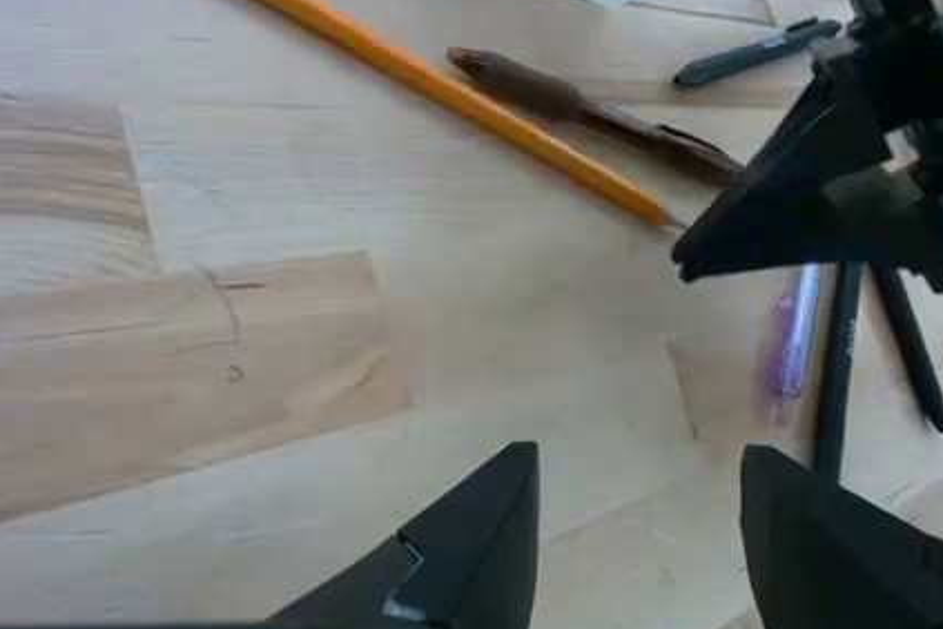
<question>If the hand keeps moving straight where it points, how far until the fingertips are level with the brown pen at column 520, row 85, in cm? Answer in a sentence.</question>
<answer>Counting only the direction the gripper points, the brown pen at column 520, row 85 is ahead of the jaw tips by 15.4 cm.</answer>
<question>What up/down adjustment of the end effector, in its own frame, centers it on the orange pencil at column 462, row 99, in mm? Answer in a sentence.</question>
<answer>The TCP, moving up or down in the end effector's frame to center on the orange pencil at column 462, row 99, needs to go 52 mm up.</answer>
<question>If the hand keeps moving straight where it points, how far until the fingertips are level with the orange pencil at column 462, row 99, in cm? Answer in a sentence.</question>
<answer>Counting only the direction the gripper points, the orange pencil at column 462, row 99 is ahead of the jaw tips by 13.6 cm.</answer>
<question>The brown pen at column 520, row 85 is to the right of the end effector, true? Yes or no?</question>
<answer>no</answer>
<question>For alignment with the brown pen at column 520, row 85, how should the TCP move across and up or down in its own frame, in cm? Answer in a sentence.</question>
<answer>Aligning the claw with the brown pen at column 520, row 85 in the end effector's frame takes 2.8 cm to the left and 5.6 cm up.</answer>
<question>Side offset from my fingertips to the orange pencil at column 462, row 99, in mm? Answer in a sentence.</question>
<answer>For the fingers to line up with the orange pencil at column 462, row 99, the hand should shift 45 mm to the left.</answer>
